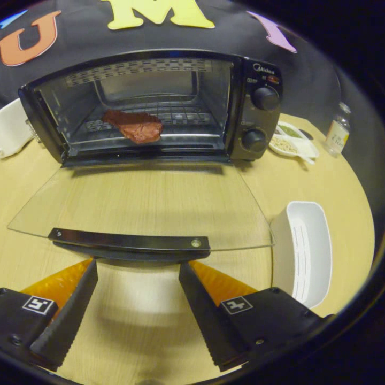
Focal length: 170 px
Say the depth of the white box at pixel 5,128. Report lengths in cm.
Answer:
21 cm.
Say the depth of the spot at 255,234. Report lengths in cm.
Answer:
21 cm.
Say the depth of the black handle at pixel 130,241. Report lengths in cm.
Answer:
14 cm.
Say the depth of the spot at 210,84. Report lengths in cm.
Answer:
25 cm.
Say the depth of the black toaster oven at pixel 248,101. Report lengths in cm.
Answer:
18 cm.
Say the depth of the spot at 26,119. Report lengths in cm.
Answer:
28 cm.
